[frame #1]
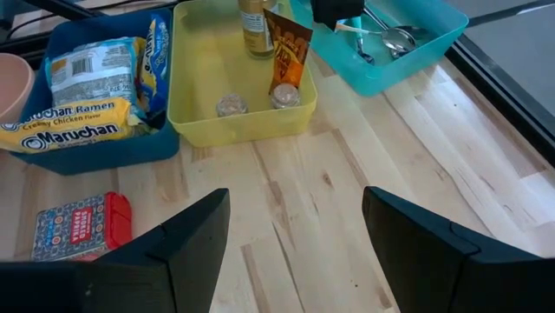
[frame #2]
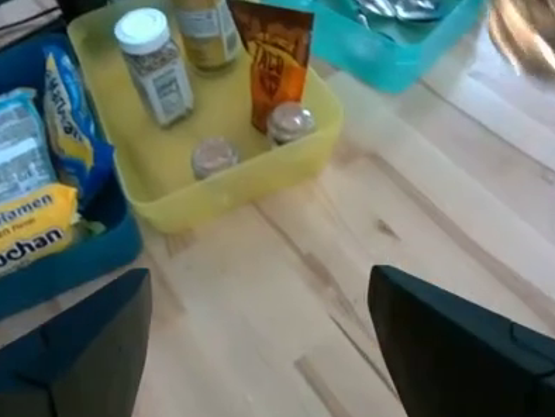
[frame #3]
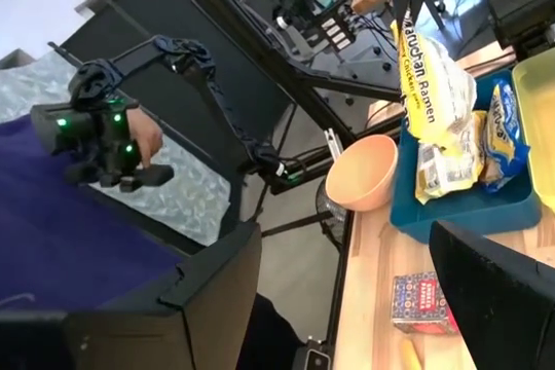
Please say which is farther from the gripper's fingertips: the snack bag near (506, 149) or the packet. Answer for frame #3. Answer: snack bag
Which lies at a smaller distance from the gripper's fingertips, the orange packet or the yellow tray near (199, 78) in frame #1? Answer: orange packet
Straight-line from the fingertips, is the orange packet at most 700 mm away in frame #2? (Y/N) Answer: Y
